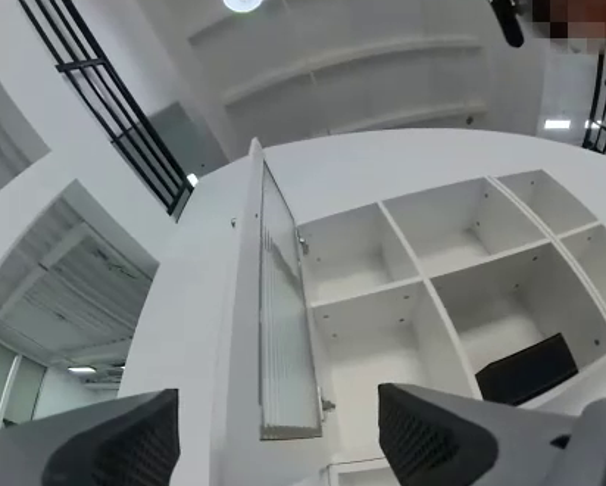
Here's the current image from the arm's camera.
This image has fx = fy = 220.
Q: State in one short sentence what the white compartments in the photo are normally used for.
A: They are normally used for storing or displaying things.
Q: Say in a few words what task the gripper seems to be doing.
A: Opening or closing a cabinet door.
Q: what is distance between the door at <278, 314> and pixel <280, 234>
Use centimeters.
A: 19.9 centimeters
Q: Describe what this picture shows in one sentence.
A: A tilted wide-angle view shows a two-fingered gripper in front of a white shelving unit with an open glass-panelled door, mostly empty compartments and a dark object in one of them.
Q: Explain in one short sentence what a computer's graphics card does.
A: It processes and produces the images shown on the screen.
